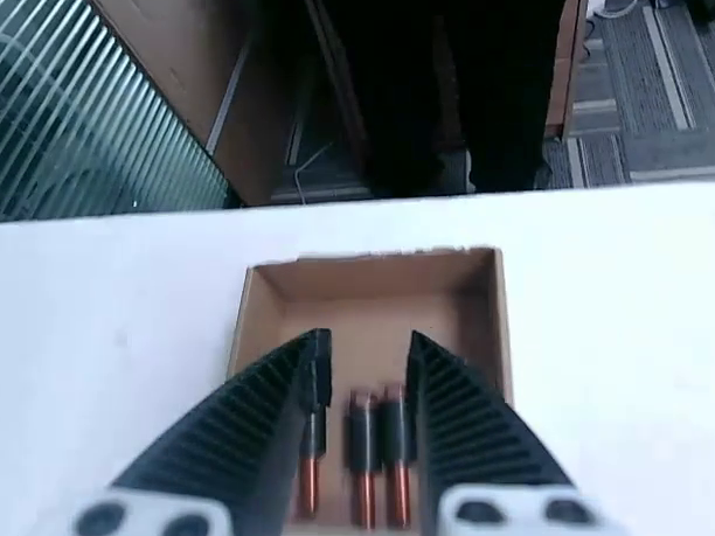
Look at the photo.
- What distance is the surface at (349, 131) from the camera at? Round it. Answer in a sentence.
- The camera is 1.32 m from the surface at (349, 131).
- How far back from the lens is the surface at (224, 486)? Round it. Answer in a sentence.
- That's 0.09 m.
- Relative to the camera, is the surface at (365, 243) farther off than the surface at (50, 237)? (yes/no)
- no
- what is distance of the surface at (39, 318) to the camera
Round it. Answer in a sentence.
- I'd estimate 0.42 m.
